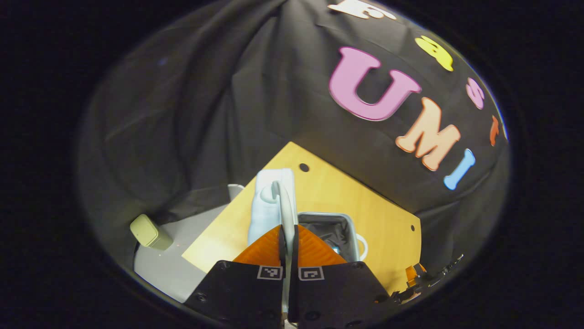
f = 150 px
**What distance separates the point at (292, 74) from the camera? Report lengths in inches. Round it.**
21 in

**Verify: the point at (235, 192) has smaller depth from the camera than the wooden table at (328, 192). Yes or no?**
no

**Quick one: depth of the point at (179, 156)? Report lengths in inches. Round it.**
23 in

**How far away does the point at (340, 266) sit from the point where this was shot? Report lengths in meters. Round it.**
0.07 m

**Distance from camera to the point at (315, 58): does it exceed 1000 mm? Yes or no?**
no

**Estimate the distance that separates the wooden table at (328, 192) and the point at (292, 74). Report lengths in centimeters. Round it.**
61 cm

